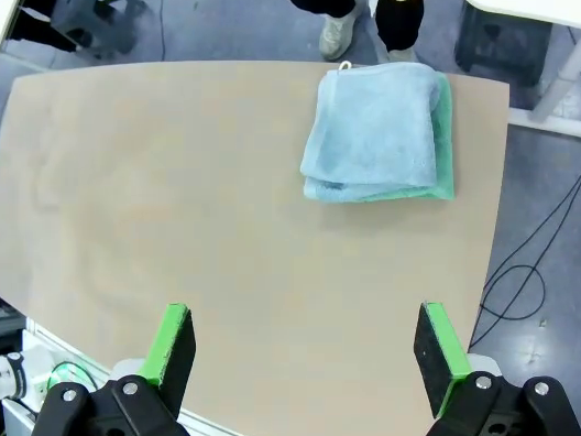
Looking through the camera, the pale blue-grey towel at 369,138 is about 49cm away.
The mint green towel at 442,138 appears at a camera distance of 48cm.
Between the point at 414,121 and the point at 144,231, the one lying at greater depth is the point at 144,231.
